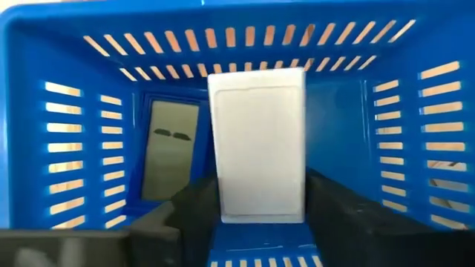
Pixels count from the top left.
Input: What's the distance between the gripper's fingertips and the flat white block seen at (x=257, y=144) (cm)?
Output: 2.1cm
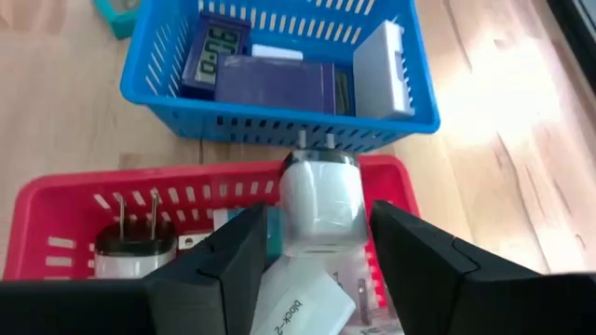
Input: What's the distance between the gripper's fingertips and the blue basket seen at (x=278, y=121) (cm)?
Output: 5.8cm
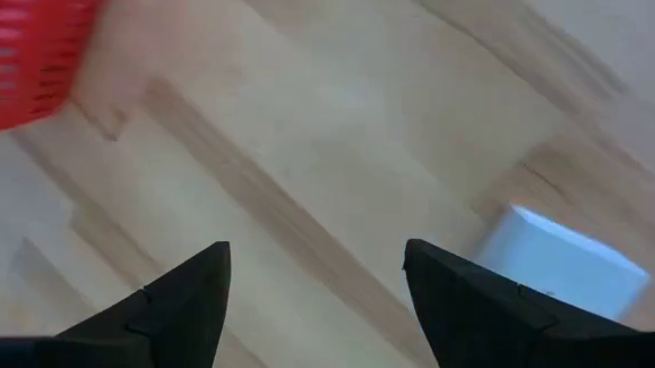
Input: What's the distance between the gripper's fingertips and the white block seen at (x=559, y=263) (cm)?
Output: 9.1cm
